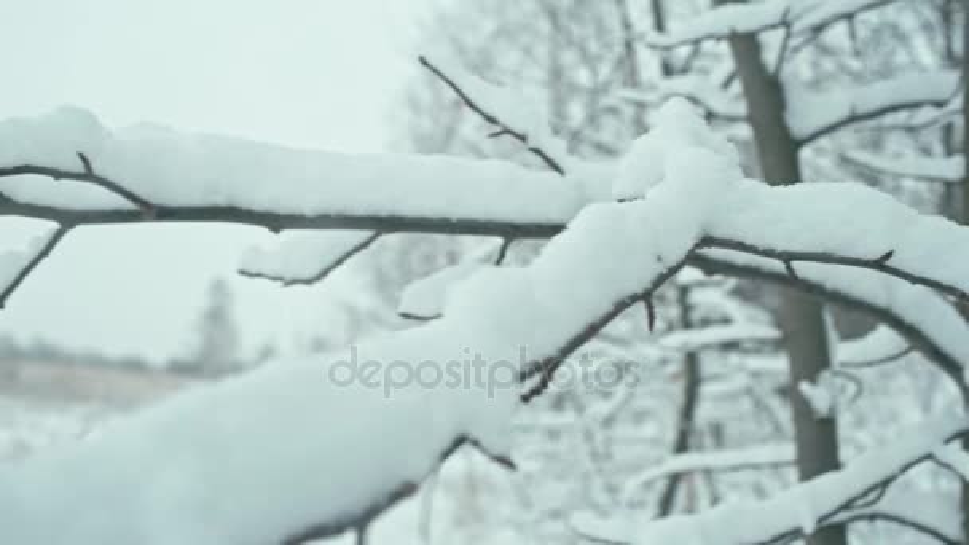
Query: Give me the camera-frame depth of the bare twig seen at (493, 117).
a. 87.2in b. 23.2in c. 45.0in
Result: b.
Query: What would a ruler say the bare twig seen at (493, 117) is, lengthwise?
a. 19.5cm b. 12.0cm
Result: b.
